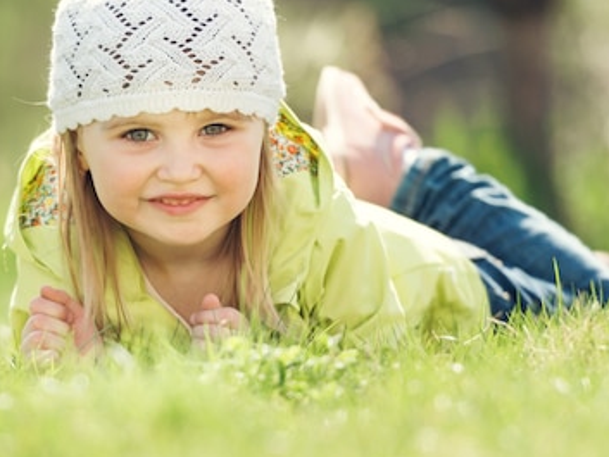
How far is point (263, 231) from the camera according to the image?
10.1ft

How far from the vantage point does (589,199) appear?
6433 mm

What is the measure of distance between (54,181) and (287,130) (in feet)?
1.78

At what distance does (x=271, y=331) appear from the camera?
9.86 ft

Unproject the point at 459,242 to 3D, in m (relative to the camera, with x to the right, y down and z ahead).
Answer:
(0.40, 0.04, 3.76)

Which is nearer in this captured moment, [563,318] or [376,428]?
[376,428]

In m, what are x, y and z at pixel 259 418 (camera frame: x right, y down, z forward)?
(-0.07, 0.28, 2.16)

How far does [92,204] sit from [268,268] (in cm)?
40

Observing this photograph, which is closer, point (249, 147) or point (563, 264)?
point (249, 147)

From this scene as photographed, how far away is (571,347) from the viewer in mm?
2610

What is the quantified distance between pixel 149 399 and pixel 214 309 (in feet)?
2.81

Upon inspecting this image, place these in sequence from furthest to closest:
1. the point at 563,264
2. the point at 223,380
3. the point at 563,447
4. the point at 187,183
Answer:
the point at 563,264 → the point at 187,183 → the point at 223,380 → the point at 563,447

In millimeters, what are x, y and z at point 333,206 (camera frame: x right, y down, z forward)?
(64, -49, 3184)

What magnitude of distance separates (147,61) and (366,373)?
0.78 metres

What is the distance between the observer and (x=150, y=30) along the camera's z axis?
112 inches

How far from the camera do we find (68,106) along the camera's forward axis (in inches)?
116

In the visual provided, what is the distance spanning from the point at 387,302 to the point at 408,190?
862mm

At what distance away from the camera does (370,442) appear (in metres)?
2.05

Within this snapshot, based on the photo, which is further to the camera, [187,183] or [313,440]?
[187,183]

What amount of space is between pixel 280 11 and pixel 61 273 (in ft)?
14.3

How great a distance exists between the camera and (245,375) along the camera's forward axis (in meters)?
2.36

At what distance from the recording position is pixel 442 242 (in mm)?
3525

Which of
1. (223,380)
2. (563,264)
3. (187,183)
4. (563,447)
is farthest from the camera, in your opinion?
(563,264)
